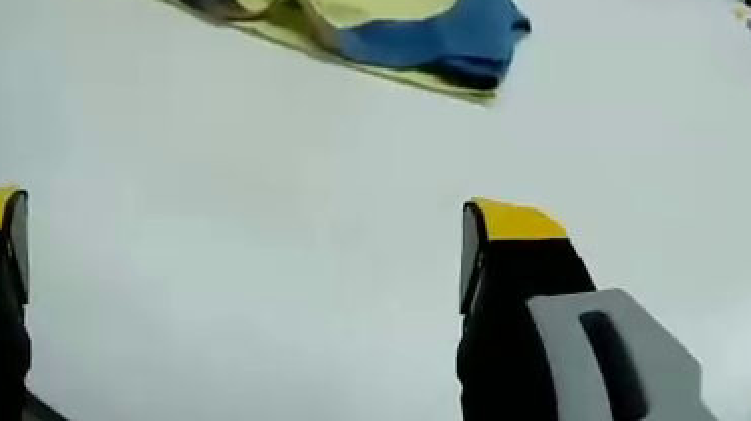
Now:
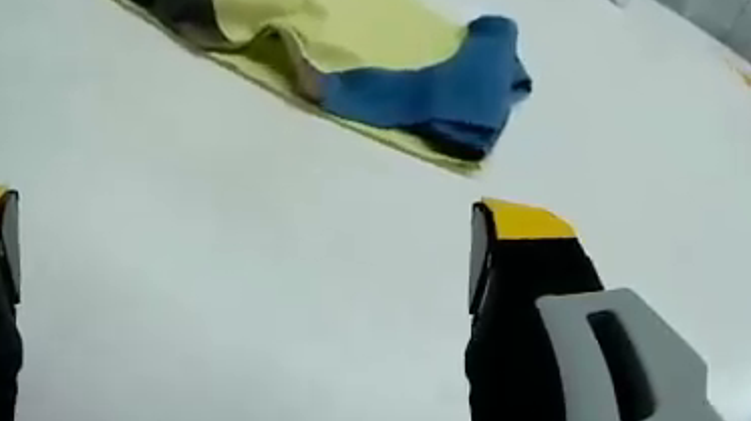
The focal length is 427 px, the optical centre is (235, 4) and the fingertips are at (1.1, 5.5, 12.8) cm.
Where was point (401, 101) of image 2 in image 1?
[414, 46]
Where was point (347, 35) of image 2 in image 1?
out of view
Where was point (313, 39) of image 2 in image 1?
[325, 0]
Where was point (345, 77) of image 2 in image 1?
[360, 30]
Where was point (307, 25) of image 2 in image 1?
out of view
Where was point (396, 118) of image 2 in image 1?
[412, 60]
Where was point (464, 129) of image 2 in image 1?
[475, 63]
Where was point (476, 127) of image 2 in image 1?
[486, 61]
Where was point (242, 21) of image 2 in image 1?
out of view
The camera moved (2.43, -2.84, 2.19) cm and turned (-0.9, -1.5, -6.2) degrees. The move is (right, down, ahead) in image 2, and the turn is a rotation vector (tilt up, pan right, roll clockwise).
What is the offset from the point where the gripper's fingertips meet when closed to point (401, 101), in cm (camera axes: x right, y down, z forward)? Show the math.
Same point in image 1: (414, 46)
Lens distortion: too large to triangulate
Depth by eye ≈ 30.6 cm
Right of the camera ≈ 12.8 cm
Down from the camera ≈ 7.5 cm
Offset = (right, down, depth) - fingertips = (12.8, 7.5, 30.6) - (1.1, 5.5, 12.8) = (11.7, 2.0, 17.8) cm
Between the fingers? no
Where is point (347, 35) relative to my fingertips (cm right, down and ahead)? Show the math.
Same point in image 1: out of view, so can't triangulate
Depth by eye ≈ 35.1 cm
Right of the camera ≈ 9.4 cm
Down from the camera ≈ 2.6 cm
Offset = (right, down, depth) - fingertips = (9.4, 2.6, 35.1) - (1.1, 5.5, 12.8) = (8.3, -2.9, 22.3) cm
Between the fingers? no
